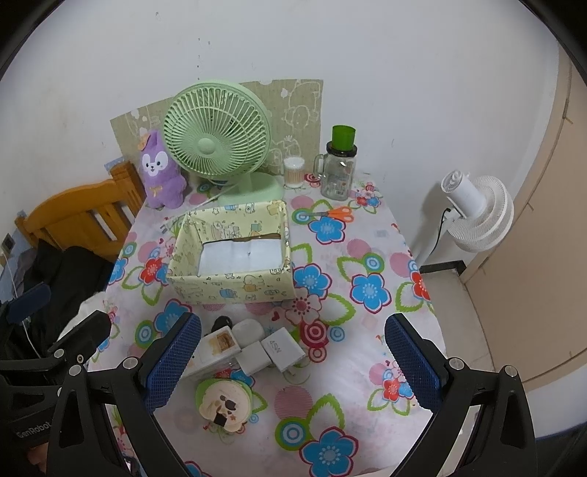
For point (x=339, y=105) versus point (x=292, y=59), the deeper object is point (x=339, y=105).
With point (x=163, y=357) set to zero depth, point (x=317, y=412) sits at 19.8cm.
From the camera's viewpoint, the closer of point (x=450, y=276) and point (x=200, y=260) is point (x=200, y=260).
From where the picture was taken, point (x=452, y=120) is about 49.5cm away.
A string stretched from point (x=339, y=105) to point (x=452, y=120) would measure 39.5cm.
